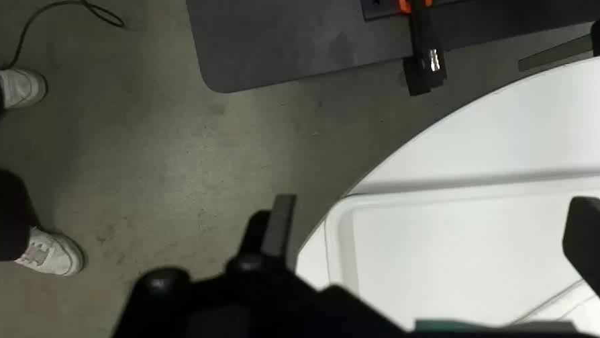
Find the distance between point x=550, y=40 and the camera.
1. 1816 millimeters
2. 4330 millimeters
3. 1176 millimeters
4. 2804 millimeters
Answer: 3
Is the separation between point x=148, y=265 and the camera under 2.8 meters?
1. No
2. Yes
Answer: 2
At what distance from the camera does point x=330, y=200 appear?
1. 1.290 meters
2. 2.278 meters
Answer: 1
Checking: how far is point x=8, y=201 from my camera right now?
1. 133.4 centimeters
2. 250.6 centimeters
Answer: 1
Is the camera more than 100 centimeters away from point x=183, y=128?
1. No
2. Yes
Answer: 2
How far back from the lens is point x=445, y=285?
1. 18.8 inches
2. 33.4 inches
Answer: 1
